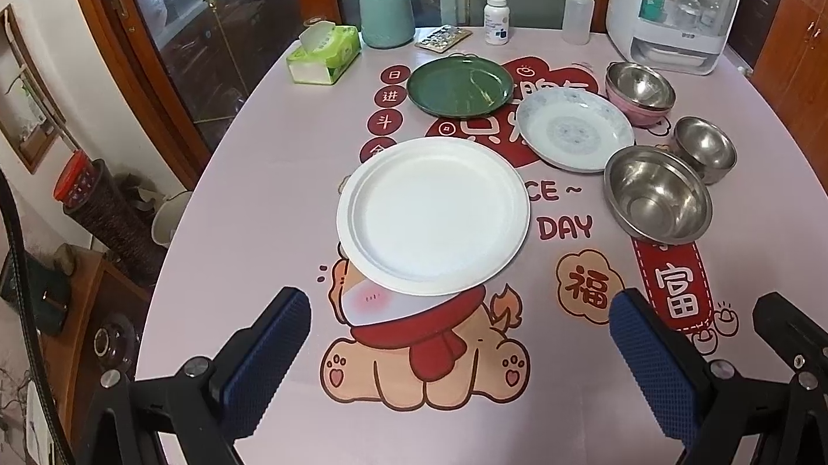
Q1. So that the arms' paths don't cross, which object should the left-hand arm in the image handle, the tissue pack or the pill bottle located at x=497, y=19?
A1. the tissue pack

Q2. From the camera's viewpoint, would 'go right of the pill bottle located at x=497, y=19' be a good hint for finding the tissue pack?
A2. no

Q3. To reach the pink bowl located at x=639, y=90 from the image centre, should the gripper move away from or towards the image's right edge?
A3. towards

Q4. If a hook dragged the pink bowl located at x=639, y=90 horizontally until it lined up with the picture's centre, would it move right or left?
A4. left

